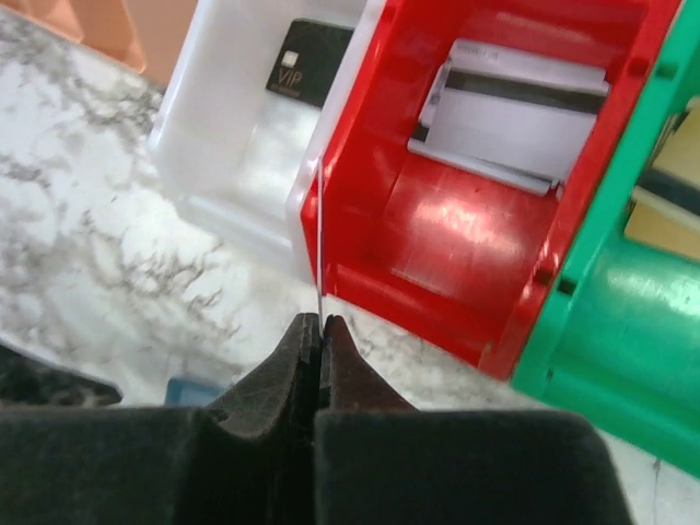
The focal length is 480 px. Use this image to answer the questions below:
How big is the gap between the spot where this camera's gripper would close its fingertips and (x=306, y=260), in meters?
0.126

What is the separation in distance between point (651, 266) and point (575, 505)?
0.253 meters

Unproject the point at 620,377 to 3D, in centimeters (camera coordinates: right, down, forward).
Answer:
(13.8, 5.9, 24.2)

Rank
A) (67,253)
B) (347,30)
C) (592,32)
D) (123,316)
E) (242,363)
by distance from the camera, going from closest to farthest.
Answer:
(592,32), (347,30), (242,363), (123,316), (67,253)

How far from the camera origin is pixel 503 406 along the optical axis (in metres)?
0.270

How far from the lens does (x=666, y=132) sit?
0.234m

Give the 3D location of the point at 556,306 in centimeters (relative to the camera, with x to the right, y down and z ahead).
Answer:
(8.1, 1.8, 18.8)

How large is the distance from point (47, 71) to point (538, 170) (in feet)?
1.538

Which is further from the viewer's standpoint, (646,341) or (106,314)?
(106,314)

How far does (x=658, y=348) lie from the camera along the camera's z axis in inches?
9.35

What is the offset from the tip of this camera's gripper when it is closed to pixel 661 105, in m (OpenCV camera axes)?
(0.125, -0.079, 0.030)

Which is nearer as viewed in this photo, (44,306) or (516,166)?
(516,166)

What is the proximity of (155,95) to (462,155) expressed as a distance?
0.888ft

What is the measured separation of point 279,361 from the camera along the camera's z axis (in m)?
0.102

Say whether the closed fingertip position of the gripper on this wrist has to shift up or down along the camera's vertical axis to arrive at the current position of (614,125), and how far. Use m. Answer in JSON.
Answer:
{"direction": "up", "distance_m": 0.073}

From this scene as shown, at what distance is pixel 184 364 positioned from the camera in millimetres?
365

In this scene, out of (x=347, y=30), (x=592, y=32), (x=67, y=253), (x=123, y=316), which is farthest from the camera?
(x=67, y=253)

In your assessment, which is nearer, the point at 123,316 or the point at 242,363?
the point at 242,363

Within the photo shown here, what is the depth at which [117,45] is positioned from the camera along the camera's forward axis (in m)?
0.364

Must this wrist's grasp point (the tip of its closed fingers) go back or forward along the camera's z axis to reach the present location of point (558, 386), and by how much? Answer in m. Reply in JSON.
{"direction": "forward", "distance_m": 0.070}

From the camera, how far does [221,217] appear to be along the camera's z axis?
0.304 meters

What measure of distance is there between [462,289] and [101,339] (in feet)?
1.024

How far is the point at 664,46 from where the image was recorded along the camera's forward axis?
0.595 feet

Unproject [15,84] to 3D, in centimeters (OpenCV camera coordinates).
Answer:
(-34.6, -18.4, 47.9)

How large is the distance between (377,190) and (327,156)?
0.056 metres

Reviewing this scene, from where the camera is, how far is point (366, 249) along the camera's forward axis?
0.298 m

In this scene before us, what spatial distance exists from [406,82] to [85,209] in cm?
32.0
